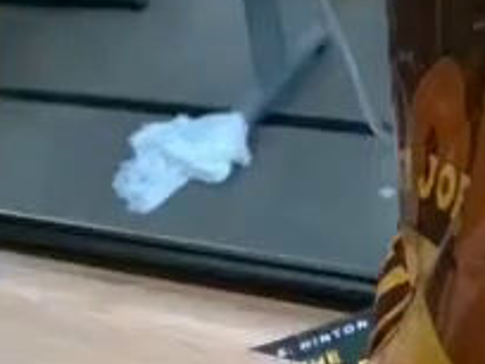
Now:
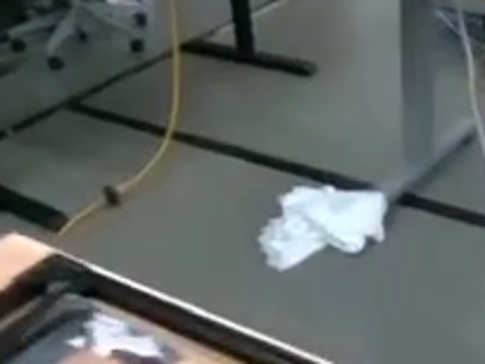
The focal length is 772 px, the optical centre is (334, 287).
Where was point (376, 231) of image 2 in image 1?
[241, 155]
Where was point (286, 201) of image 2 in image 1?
[136, 139]
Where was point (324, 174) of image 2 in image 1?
[175, 107]
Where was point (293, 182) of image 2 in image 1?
[142, 119]
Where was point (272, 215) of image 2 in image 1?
[124, 157]
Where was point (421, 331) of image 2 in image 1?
[309, 249]
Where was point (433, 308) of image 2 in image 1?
[317, 223]
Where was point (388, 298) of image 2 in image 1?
[267, 222]
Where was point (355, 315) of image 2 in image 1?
[234, 245]
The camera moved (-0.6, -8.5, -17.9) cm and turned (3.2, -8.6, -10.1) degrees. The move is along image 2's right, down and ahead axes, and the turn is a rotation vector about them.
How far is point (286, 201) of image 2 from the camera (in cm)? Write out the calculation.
Match in image 1: (136, 139)
Lens distortion: small
Corrected for the turn = (136, 139) rotated by (-3.2, 8.6, 10.1) degrees = (281, 165)
Parallax in y = 165 − 201 = -36 px
Pixels from centre = 165 − 287 = -122 px
Depth = (focal length × move down − pixels from centre × move ahead) ÷ parallax = (772 × (-8.5) − (-122) × (-17.9)) ÷ (-36) = (-6562 − 2183.8) ÷ (-36) = -8745.8 ÷ (-36) = 242.9 cm
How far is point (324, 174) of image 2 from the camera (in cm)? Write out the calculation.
Match in image 1: (175, 107)
Lens distortion: small
Corrected for the turn = (175, 107) rotated by (-3.2, 8.6, 10.1) degrees = (323, 140)
Parallax in y = 140 − 174 = -34 px
Pixels from centre = 140 − 287 = -147 px
Depth = (focal length × move down − pixels from centre × move ahead) ÷ parallax = (772 × (-8.5) − (-147) × (-17.9)) ÷ (-34) = (-6562 − 2631.3) ÷ (-34) = -9193.3 ÷ (-34) = 270.4 cm
